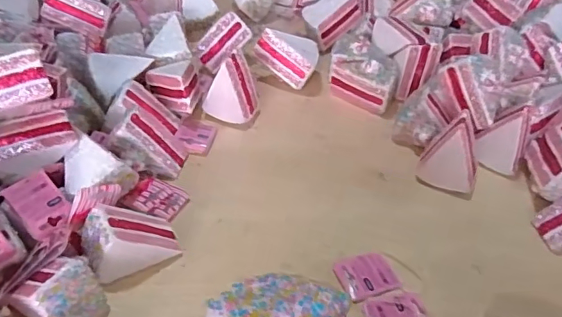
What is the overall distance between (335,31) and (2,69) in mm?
512

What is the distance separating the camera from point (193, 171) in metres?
0.585

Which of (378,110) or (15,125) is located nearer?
(15,125)

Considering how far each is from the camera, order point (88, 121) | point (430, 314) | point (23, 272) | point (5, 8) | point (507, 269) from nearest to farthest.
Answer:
1. point (23, 272)
2. point (430, 314)
3. point (507, 269)
4. point (88, 121)
5. point (5, 8)

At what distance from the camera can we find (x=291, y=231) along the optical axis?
54.9 centimetres

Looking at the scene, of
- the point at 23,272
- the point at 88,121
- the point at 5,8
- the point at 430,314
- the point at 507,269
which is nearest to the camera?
the point at 23,272

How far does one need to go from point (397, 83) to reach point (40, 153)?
473 mm

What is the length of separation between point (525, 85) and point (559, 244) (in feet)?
0.677

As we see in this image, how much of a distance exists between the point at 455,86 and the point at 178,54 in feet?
1.196

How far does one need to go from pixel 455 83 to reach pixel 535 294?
10.63 inches

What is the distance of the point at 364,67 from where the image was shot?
690 mm

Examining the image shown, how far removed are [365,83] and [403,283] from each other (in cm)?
29.6

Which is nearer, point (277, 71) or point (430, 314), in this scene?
point (430, 314)

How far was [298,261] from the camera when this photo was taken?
521 mm

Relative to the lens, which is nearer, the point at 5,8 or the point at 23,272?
the point at 23,272

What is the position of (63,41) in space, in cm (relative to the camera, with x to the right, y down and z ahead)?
(-28.3, -15.1, 63.9)

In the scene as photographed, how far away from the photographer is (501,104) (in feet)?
2.153

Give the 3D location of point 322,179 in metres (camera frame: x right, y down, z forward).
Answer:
(0.050, 0.026, 0.608)

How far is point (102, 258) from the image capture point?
1.417 feet

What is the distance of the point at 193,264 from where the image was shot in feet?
1.630

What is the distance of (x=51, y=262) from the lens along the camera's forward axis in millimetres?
419

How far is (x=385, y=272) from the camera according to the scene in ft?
1.652

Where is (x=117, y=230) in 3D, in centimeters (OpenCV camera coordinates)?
(-14.9, 6.6, 43.9)
